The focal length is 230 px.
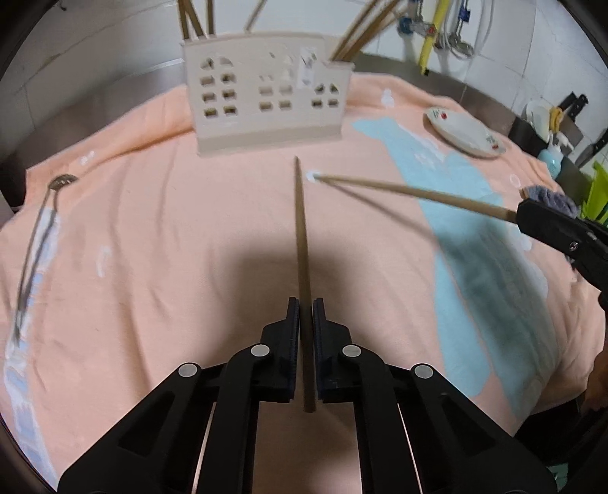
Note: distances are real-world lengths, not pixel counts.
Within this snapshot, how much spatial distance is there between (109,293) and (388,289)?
210mm

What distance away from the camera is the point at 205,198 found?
0.200 m

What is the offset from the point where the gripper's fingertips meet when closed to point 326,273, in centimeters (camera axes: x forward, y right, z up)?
(3.1, 1.4, 1.6)

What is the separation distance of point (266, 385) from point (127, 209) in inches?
8.66

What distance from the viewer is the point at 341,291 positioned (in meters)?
0.153

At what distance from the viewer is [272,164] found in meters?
0.241

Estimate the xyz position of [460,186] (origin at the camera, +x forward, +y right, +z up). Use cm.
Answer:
(25.7, 20.7, 8.0)

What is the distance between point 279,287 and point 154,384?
0.105 m

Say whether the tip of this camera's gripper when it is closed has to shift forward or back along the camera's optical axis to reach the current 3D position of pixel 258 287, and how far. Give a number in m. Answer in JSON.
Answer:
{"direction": "forward", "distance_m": 0.020}

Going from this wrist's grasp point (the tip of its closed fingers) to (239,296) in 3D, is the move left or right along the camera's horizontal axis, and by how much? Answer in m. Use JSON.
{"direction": "left", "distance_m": 0.043}

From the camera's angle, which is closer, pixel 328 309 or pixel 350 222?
pixel 328 309

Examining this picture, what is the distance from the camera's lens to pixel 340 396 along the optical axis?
0.216 ft

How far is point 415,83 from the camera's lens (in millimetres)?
374

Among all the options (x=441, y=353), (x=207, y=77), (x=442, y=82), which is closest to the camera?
(x=441, y=353)

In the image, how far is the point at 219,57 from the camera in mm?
162

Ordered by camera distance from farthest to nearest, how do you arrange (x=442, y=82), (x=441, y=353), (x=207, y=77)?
(x=442, y=82) > (x=207, y=77) > (x=441, y=353)

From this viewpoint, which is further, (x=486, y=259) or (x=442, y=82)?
(x=442, y=82)

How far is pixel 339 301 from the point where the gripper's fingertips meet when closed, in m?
0.029

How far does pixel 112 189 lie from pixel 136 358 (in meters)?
0.205

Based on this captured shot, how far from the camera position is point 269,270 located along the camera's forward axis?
0.159 m

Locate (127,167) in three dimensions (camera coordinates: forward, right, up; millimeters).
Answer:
(226, -232, 102)

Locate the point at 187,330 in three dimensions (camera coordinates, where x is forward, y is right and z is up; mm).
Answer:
(126, -74, -53)

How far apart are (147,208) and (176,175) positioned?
55 millimetres

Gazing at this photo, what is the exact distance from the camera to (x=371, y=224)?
0.196 metres

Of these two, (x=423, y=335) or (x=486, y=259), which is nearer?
(x=423, y=335)

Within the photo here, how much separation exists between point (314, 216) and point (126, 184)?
0.221 m

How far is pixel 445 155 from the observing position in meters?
0.312
